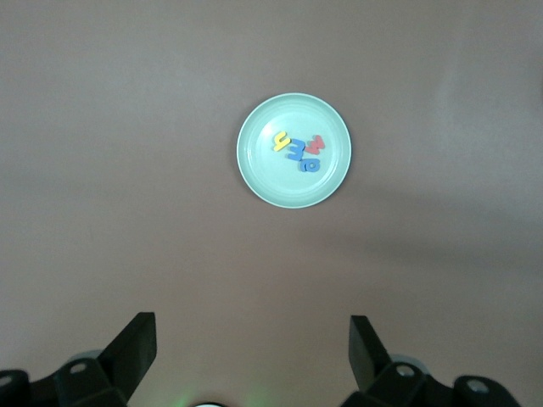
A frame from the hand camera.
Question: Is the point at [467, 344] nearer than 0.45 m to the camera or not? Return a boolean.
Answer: false

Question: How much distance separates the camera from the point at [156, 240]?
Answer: Its depth is about 0.645 m.

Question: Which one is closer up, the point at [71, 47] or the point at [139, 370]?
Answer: It looks like the point at [139, 370] is nearer.

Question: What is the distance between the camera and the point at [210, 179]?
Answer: Roughly 0.616 m.

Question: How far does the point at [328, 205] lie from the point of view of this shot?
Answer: That's 0.619 m.

